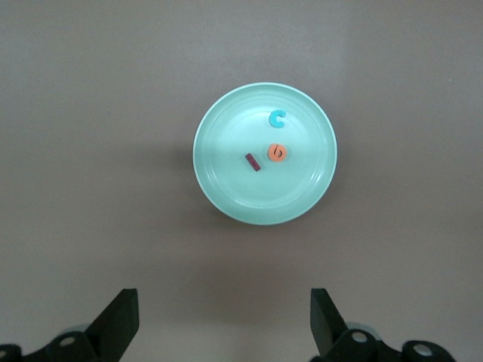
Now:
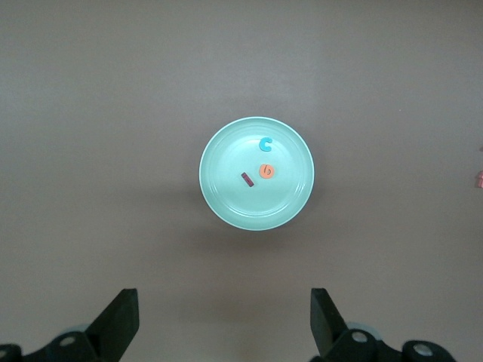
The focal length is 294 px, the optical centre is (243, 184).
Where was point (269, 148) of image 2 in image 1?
[282, 124]
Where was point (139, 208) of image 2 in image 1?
[120, 193]
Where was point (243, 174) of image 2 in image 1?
[248, 155]
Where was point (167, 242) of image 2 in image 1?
[154, 233]
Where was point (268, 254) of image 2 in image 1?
[273, 250]
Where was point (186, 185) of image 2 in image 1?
[176, 167]
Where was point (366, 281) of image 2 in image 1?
[385, 283]
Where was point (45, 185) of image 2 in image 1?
[2, 161]
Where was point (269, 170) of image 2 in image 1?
[280, 152]
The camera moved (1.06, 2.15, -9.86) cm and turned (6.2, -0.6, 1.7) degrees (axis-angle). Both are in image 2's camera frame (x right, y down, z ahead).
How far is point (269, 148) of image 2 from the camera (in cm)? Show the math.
In image 1: (282, 124)
Lens distortion: small
With the camera's turn undone = (282, 124) rotated by (-6.2, 0.6, -1.7) degrees = (283, 155)
Shift in x = 283 - 269 = 14 px
Pixels from centre = 283 - 243 = 40 px
Depth = (focal length × move right - pixels from centre × move ahead) / shift = (294 × 1.06 - 40 × (-9.86)) / 14 = (311.64 - (-394.4)) / 14 = 706.04 / 14 = 50.4 cm
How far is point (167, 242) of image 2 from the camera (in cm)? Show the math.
In image 1: (154, 233)
Lens distortion: small
With the camera's turn undone = (154, 233) rotated by (-6.2, 0.6, -1.7) degrees = (157, 269)
Shift in y = 269 - 242 = 27 px
Pixels from centre = 269 - 184 = 85 px
Depth = (focal length × move down - pixels from centre × move ahead) / shift = (294 × 2.15 - 85 × (-9.86)) / 27 = (632.1 - (-838.1)) / 27 = 1470.2 / 27 = 54.5 cm
